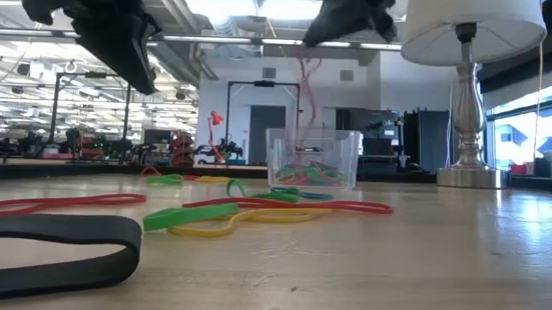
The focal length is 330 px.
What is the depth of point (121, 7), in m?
0.318
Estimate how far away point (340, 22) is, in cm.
35.0
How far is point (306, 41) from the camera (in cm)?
37.9
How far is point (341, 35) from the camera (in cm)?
37.5
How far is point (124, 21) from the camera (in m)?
0.307
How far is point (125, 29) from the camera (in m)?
0.320
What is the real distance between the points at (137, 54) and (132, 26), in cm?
2.8
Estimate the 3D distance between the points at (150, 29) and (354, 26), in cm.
22.6
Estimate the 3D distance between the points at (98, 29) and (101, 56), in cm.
2.9
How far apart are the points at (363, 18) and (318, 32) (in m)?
0.052
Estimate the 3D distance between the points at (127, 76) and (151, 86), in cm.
2.5
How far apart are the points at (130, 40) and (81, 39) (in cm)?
4.1
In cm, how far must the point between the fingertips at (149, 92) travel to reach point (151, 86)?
0.9
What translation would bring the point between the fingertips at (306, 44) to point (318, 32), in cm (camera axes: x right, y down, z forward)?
1.3, -0.9, -1.6
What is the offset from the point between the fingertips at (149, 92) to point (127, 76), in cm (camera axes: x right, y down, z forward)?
-1.6, -1.5, -1.5
